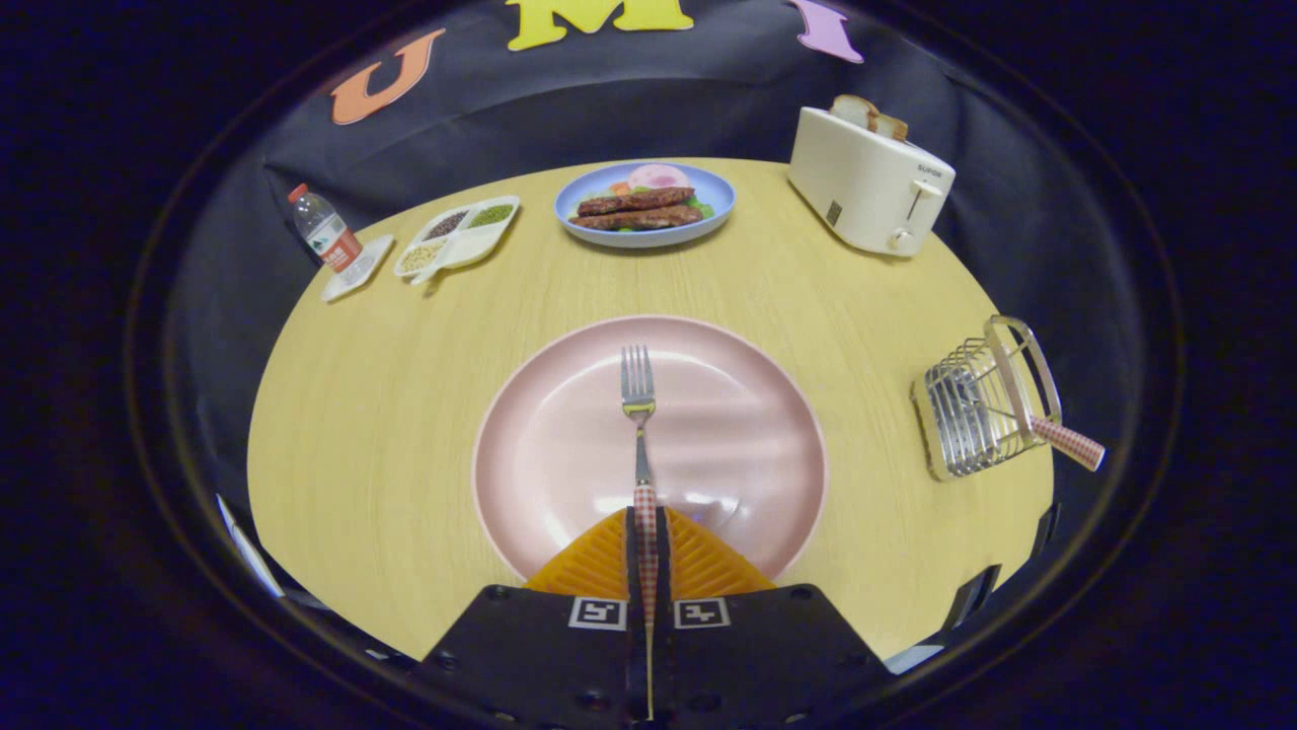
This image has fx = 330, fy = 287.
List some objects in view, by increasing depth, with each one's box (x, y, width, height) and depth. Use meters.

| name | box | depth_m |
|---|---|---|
| pink plate | [473, 315, 355, 263] | 0.187 |
| white divided dish | [393, 196, 127, 89] | 0.293 |
| blue plate | [554, 160, 182, 88] | 0.341 |

